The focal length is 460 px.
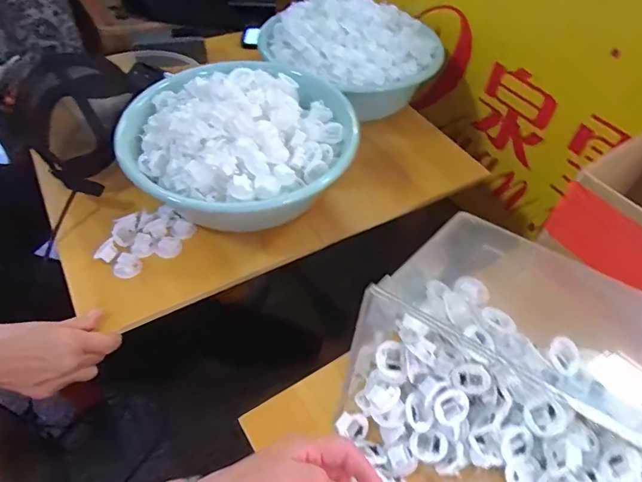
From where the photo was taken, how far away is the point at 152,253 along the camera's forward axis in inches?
22.42

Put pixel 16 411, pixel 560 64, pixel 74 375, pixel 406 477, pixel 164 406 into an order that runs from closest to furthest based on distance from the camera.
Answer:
pixel 406 477 → pixel 74 375 → pixel 16 411 → pixel 164 406 → pixel 560 64

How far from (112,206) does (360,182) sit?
356mm

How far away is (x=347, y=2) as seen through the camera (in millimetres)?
700

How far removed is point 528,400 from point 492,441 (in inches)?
1.94

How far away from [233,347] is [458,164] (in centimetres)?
53.3

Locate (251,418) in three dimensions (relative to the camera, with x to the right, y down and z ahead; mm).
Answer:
(-69, 176, 454)

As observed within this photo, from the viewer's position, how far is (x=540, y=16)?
1.472 metres

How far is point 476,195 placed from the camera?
866 mm

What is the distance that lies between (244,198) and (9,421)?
0.591m

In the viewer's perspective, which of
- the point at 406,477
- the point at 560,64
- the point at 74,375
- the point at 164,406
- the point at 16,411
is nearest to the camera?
the point at 406,477

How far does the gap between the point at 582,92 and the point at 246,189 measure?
1604mm

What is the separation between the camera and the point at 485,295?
439mm

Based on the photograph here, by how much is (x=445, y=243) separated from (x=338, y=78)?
353 mm

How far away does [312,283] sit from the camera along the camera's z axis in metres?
0.874

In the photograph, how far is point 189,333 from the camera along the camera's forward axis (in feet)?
2.824

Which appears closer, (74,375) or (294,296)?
(74,375)

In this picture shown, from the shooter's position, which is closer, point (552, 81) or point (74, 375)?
point (74, 375)

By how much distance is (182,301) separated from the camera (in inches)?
20.96

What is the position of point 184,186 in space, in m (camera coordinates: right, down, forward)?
(-0.158, -0.063, 0.531)

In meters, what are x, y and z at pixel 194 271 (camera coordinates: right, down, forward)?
(-0.153, 0.036, 0.554)

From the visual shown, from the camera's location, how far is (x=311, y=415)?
0.473m

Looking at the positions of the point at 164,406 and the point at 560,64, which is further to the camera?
the point at 560,64
